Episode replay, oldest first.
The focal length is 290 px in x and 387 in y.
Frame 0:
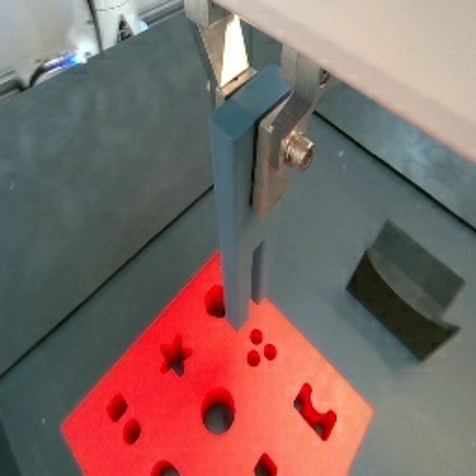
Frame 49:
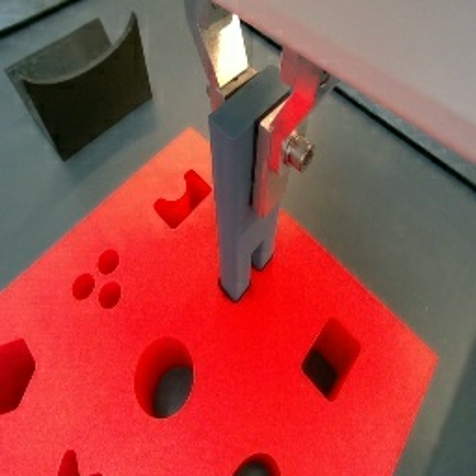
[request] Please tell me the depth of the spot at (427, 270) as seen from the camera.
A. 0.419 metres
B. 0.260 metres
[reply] B
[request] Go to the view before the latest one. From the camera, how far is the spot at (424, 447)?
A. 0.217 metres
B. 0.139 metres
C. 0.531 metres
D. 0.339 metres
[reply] D
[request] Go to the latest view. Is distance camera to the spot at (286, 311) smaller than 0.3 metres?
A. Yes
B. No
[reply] A
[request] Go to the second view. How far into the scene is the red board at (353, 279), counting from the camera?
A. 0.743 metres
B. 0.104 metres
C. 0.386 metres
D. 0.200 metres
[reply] D
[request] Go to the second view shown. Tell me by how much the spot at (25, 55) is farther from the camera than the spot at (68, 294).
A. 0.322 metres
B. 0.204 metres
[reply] B
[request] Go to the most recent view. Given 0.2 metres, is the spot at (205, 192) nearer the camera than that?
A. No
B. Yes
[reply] A
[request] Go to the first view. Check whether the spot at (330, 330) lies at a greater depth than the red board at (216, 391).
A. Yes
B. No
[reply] A
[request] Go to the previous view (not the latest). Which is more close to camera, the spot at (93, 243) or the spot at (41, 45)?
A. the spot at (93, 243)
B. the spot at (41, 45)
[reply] A
